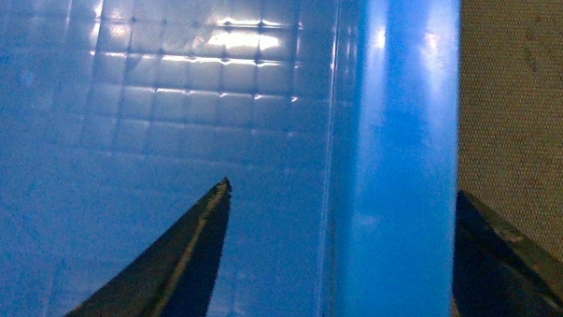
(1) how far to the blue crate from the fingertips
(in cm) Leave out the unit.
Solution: 15.6
